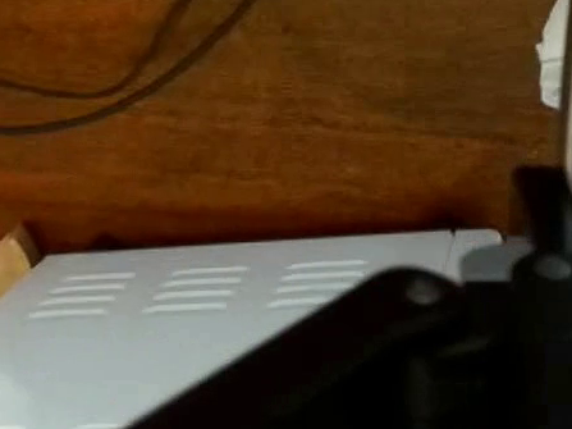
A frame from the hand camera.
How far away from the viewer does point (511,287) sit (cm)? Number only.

12.4

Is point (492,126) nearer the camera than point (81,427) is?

no

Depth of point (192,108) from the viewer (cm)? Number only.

44.3

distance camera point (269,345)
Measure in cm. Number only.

11.3

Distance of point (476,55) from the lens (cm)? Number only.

39.5

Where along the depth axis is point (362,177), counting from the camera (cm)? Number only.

43.9

